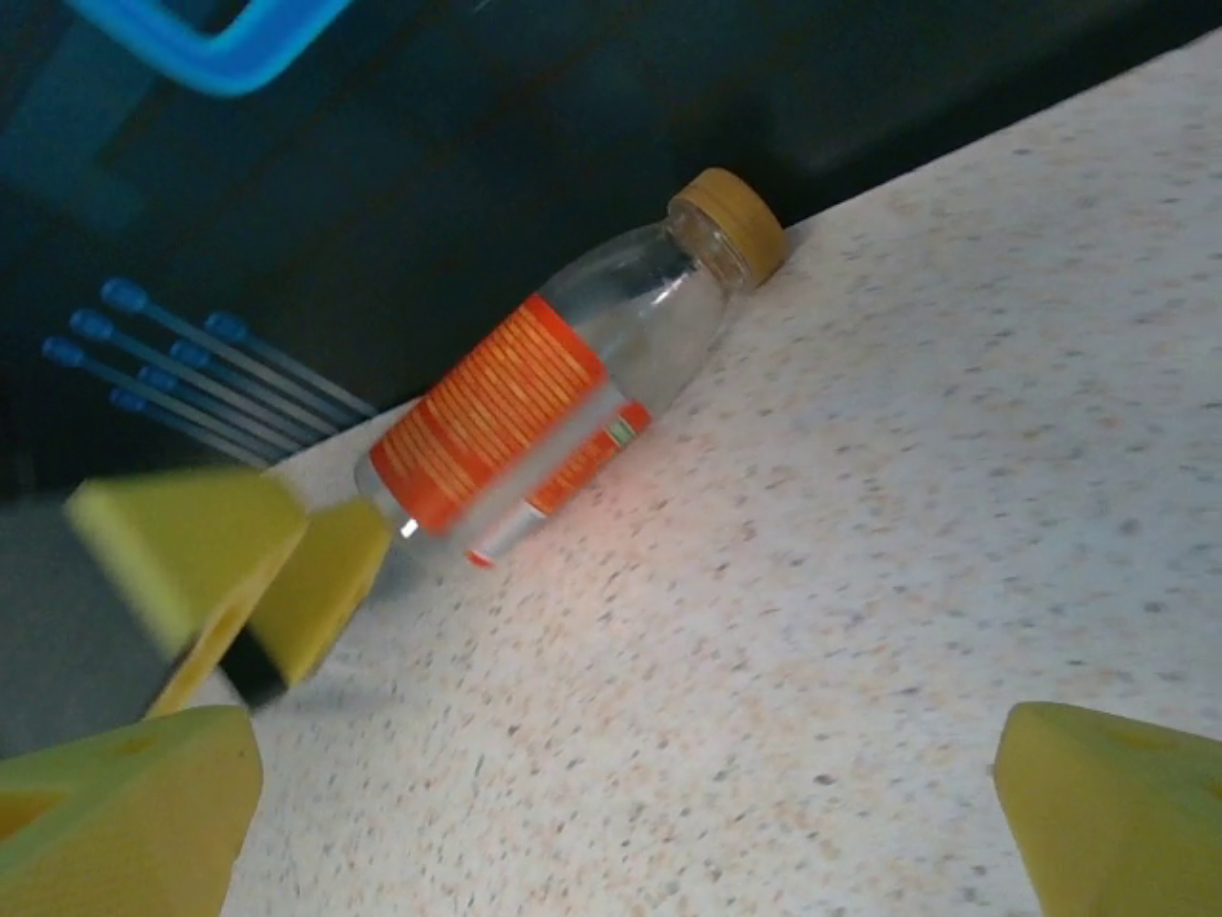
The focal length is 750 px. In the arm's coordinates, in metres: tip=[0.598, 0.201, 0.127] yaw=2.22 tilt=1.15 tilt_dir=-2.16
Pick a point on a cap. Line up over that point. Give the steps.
Cap: at (715, 191)
Spot straight below the gripper: (915, 835)
Error right in the picture ≈ -0.006 m
Error up in the picture ≈ 0.182 m
Picture right, in the arm's axes = (cos(yaw), sin(yaw)) = (cos(2.22), sin(2.22)) = (-0.605, 0.797)
Picture up, in the arm's axes = (-sin(yaw), cos(yaw)) = (-0.797, -0.605)
Move = error right × picture right + error up × picture up = -0.006 × (-0.605, 0.797) + 0.182 × (-0.797, -0.605) = (-0.141, -0.115) m
New position = tip + move = (0.598, 0.201) + (-0.141, -0.115) = (0.457, 0.086) m
Length of the move = √((-0.141)² + (-0.115)²) = 0.182 m
Lined up before the move (within 0.02 m)? 0.182 ≥ 0.02, so no
